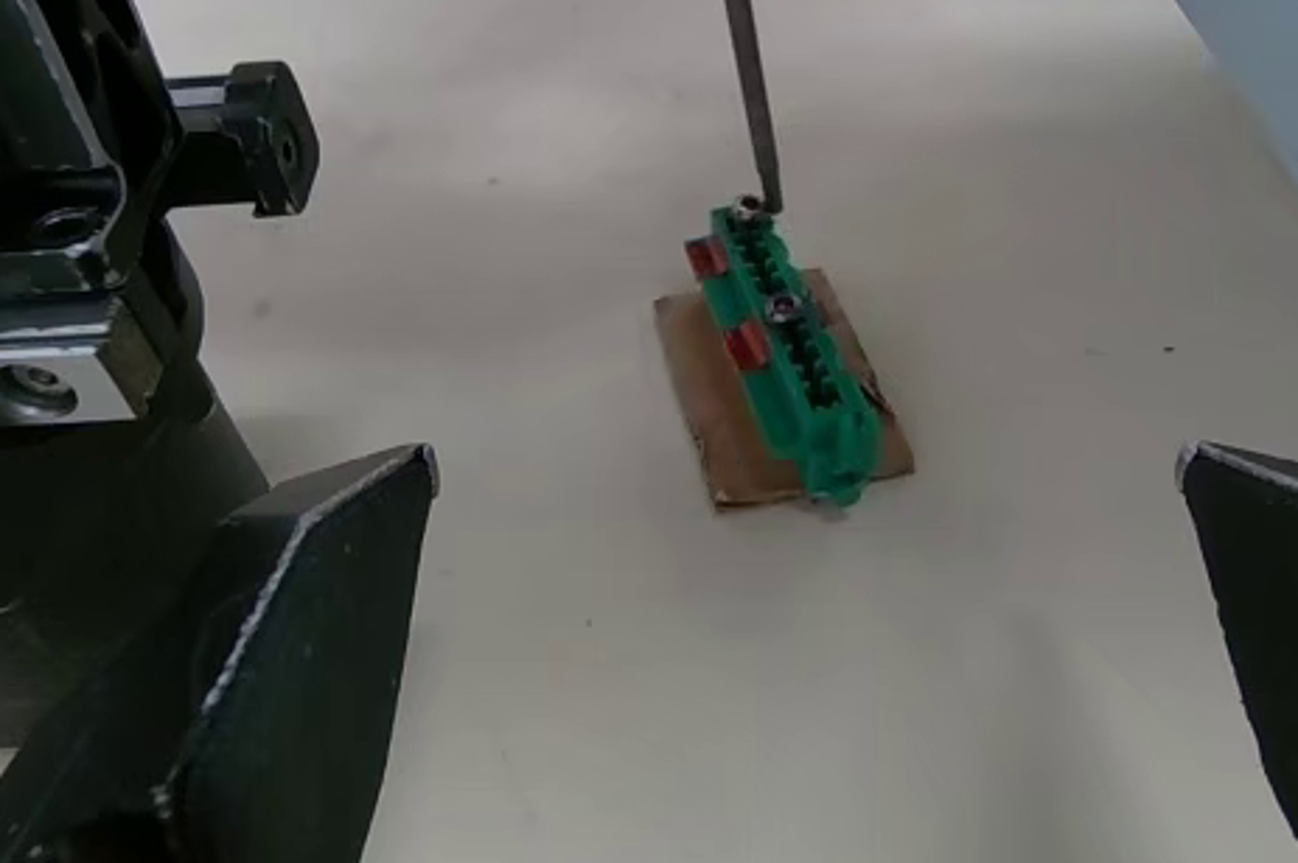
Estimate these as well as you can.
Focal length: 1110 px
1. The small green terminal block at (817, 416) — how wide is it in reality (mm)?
roughly 13 mm
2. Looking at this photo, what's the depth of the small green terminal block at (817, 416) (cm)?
Approximately 14.3 cm.
